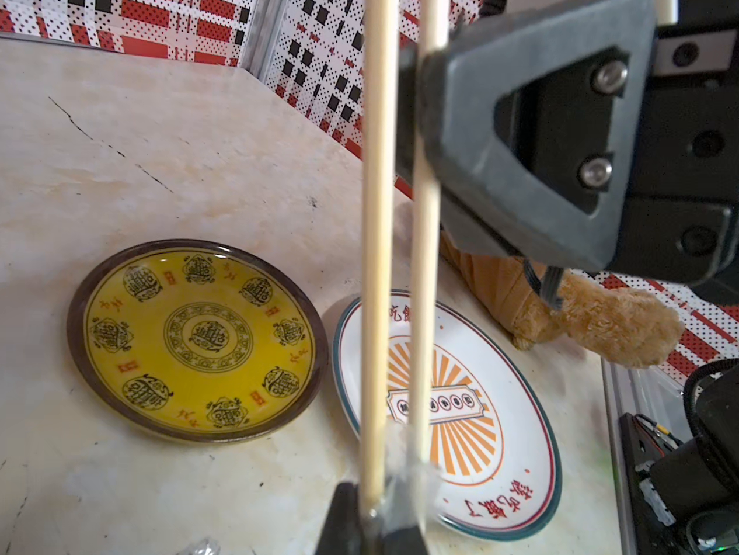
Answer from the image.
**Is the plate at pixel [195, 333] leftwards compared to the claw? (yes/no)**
yes

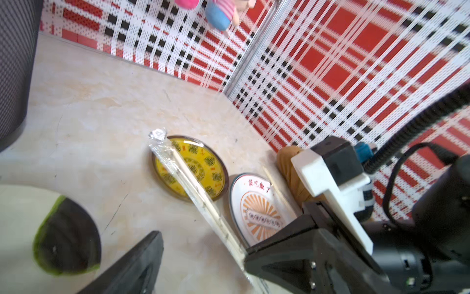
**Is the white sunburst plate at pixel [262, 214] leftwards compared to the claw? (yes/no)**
no

